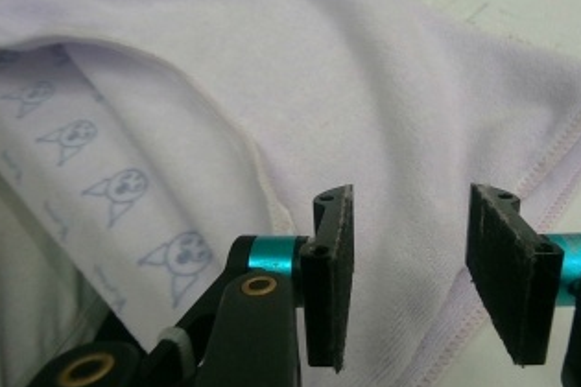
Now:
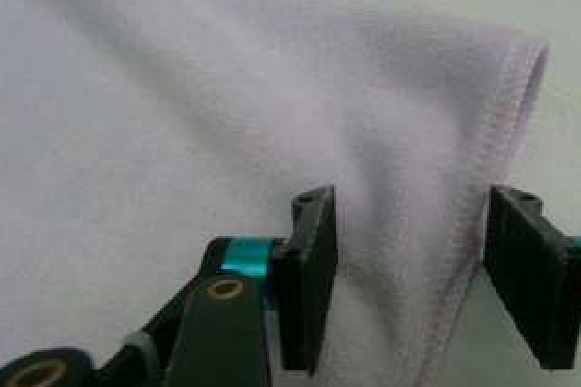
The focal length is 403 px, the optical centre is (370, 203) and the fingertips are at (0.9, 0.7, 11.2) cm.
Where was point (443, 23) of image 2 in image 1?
[555, 61]
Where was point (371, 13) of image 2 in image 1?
[509, 49]
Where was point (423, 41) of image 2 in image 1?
[538, 71]
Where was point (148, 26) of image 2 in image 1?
[386, 32]
